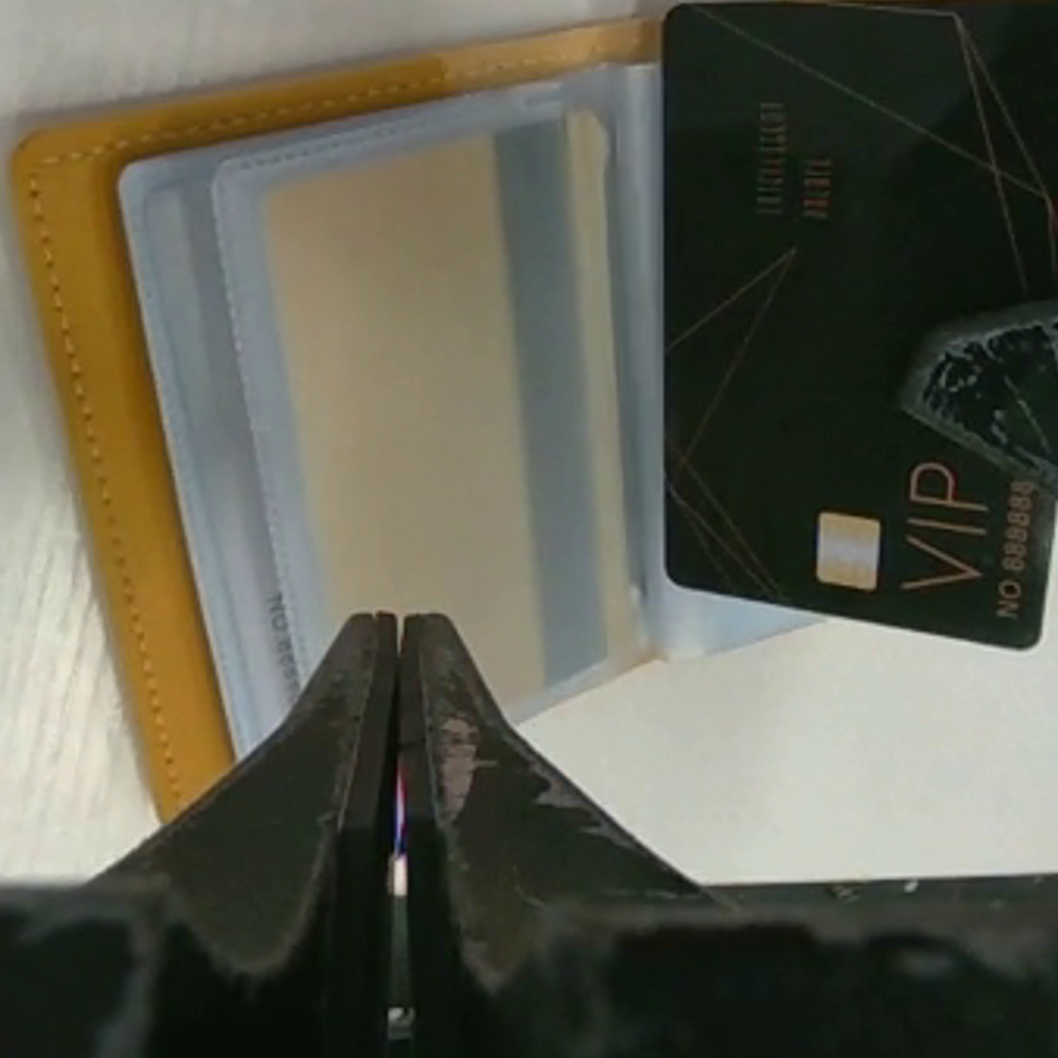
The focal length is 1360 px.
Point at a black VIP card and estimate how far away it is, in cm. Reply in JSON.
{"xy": [878, 126], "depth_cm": 16.9}
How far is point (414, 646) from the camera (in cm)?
13.0
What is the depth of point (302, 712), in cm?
11.1
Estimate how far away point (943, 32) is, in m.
0.161
